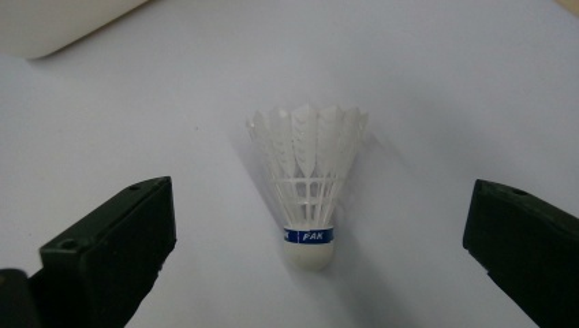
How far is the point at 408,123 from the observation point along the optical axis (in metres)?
0.182

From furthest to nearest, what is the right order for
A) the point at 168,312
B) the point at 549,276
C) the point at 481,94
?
the point at 481,94 > the point at 168,312 > the point at 549,276

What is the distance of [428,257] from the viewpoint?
0.155 m

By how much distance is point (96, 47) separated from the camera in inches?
9.33

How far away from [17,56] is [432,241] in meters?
0.319

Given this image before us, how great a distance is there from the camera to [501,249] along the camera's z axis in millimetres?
79

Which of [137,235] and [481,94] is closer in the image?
[137,235]

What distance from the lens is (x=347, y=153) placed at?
140 mm

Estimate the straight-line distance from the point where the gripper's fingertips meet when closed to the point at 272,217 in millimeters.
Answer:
67

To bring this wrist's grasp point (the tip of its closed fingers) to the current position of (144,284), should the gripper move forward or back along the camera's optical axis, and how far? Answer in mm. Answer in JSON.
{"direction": "back", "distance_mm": 38}

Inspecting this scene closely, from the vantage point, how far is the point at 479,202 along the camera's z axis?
0.085m

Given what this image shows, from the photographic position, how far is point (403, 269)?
155 mm

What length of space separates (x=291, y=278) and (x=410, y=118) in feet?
0.387

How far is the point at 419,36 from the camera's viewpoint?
202 millimetres

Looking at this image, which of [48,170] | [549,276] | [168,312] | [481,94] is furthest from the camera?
[48,170]

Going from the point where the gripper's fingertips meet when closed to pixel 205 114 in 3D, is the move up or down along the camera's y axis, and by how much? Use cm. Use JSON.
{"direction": "up", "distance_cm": 4.0}

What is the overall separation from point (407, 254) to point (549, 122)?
11.5 cm

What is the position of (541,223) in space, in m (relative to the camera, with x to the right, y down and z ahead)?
(0.058, 0.014, 0.068)

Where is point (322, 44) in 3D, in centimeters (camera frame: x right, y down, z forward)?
(2.4, -8.4, 20.9)

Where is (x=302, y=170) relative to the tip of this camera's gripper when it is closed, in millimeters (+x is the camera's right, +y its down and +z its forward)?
(-3, -4, 26)

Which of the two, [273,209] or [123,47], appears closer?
[273,209]

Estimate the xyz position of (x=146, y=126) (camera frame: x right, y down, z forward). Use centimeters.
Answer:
(-9.9, -2.6, 20.5)

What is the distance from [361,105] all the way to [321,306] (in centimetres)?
12.0

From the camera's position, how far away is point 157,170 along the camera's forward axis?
192mm

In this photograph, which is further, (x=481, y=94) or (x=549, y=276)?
(x=481, y=94)

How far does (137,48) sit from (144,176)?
10.9 centimetres

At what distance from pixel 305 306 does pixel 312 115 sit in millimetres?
98
